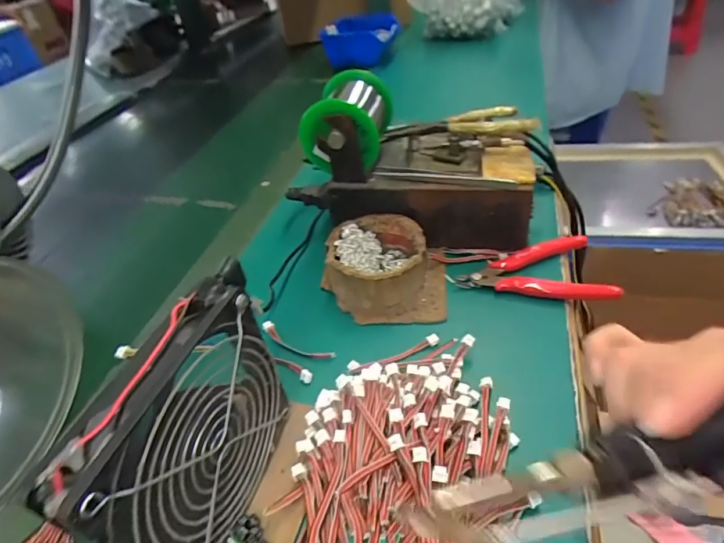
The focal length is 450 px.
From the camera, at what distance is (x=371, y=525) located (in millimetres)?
246

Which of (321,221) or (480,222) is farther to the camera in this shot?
(321,221)

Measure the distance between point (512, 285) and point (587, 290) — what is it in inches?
2.17

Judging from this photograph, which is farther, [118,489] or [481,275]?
[481,275]

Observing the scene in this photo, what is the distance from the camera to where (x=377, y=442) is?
26.8 centimetres

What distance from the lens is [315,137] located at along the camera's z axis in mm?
378

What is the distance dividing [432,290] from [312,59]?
0.886m

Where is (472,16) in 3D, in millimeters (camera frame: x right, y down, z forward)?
(257, -594, 1045)

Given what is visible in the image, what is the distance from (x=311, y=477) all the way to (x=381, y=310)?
0.145 meters

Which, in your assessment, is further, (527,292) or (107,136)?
(107,136)

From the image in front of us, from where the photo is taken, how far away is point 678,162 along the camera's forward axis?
3.962 ft

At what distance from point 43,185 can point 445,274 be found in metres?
0.350

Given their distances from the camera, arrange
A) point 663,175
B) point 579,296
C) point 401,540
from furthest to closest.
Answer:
point 663,175 → point 579,296 → point 401,540

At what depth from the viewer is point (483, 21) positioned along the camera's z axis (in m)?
1.085

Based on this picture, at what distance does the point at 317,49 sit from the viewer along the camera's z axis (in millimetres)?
1016

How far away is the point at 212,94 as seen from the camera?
3.341ft

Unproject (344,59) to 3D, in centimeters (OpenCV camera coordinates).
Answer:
(-3.9, -46.4, 97.9)

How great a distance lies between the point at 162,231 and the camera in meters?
0.539

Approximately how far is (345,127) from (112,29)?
97.6 centimetres

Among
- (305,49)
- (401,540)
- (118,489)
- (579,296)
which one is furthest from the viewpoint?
(305,49)

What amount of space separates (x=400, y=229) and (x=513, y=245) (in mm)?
101

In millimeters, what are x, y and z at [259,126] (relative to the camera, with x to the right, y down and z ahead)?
(-243, -344, 1065)

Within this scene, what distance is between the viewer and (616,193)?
45.75 inches
